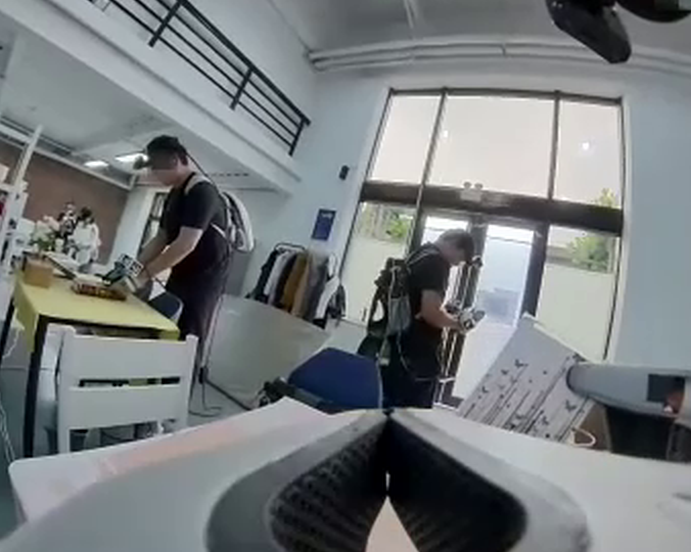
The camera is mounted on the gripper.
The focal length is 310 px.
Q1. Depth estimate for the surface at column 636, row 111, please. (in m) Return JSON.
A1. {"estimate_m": 2.622}

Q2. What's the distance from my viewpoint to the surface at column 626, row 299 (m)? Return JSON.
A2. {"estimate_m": 2.511}

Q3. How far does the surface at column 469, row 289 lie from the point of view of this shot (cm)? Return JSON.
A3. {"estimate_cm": 351.4}

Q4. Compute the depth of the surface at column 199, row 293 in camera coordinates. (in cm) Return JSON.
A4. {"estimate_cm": 179.3}

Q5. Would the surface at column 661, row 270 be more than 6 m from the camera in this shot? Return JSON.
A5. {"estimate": false}

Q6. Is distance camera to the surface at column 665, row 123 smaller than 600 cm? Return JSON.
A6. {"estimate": true}

